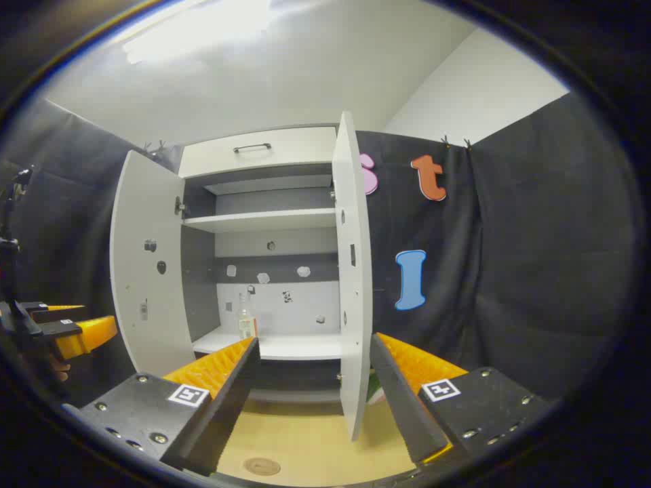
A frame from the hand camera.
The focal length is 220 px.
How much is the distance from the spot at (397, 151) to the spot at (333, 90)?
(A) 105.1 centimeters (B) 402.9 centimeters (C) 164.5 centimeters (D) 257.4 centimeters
C
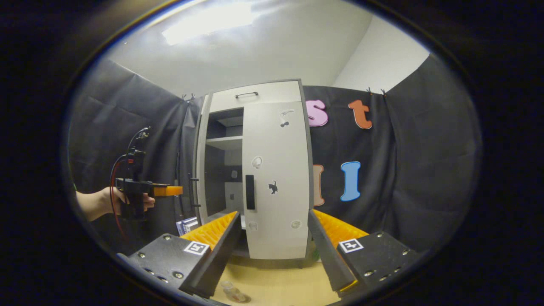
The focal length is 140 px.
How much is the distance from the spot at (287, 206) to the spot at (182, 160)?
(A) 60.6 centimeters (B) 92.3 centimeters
B
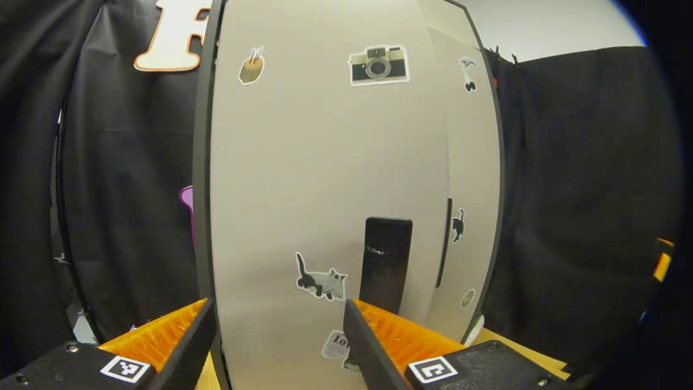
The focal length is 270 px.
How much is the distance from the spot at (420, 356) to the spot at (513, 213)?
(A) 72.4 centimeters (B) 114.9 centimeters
B
